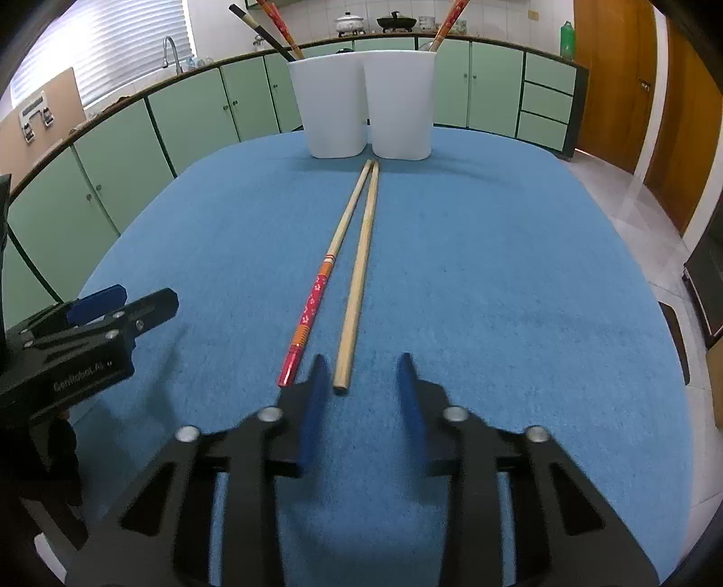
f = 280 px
1. Tell me which of the blue table cloth at pixel (x=519, y=270) and the point at (x=459, y=101) is more distant from the lens. Use a full sentence.
Comparing the blue table cloth at pixel (x=519, y=270) with the point at (x=459, y=101), the object at greater depth is the point at (x=459, y=101).
2. Under 6 centimetres from the camera, the red-patterned chopstick at pixel (x=312, y=307)? Reply YES or NO.
NO
3. Based on this photo, what's the distance between the red-patterned chopstick at pixel (x=312, y=307) and the blue table cloth at pixel (x=519, y=270)? Use a full sentence.
In the real scene, the red-patterned chopstick at pixel (x=312, y=307) and the blue table cloth at pixel (x=519, y=270) are separated by 13.1 centimetres, point to point.
4. Estimate how far the point at (x=459, y=101) lies from the plain wooden chopstick at pixel (x=356, y=280) in the physical scene. Use a full sentence.
The straight-line distance between the plain wooden chopstick at pixel (x=356, y=280) and the point at (x=459, y=101) is 199.3 centimetres.
5. I need to know which of the point at (x=351, y=275) and the point at (x=315, y=488) is farther from the camera. Use a full sentence.
Of the pair the point at (x=351, y=275) and the point at (x=315, y=488), the one farther out is the point at (x=351, y=275).
6. Depth check: which is nearer the camera, the point at (x=340, y=123) or the plain wooden chopstick at pixel (x=356, y=280)? Use a full sentence.
Of the point at (x=340, y=123) and the plain wooden chopstick at pixel (x=356, y=280), the shallower in depth is the plain wooden chopstick at pixel (x=356, y=280).
